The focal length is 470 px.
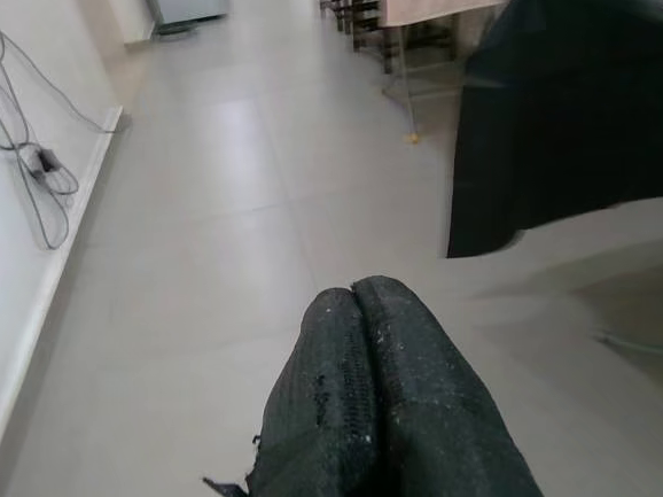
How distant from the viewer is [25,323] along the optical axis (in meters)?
1.069

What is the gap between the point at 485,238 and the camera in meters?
0.929

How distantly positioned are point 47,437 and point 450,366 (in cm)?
111.8

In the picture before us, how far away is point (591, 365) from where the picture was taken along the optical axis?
0.942 meters

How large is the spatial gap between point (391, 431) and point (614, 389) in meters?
1.030

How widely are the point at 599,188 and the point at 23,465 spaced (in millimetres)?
1247

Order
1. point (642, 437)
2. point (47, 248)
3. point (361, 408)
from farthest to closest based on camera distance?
point (47, 248) → point (642, 437) → point (361, 408)

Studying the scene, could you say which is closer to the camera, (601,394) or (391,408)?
(391,408)

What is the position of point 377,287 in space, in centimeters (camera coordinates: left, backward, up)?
(-0.9, -8.7, -0.7)

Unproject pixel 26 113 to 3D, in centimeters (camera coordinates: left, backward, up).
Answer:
(82.1, -125.5, 36.5)

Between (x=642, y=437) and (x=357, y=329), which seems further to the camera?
(x=642, y=437)

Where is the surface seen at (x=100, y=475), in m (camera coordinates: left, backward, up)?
(0.436, -0.873, -0.429)

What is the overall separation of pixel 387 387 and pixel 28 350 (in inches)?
47.32

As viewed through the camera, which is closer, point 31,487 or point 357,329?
point 357,329

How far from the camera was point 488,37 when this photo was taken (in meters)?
0.743

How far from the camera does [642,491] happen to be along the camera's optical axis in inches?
31.32

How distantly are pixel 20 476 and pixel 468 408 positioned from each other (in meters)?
1.110

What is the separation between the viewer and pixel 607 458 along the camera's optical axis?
2.708 ft

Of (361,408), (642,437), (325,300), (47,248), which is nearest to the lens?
(361,408)

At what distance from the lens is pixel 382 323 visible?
0.249 feet

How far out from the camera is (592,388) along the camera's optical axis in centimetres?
90.6

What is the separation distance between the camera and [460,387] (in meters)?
0.065
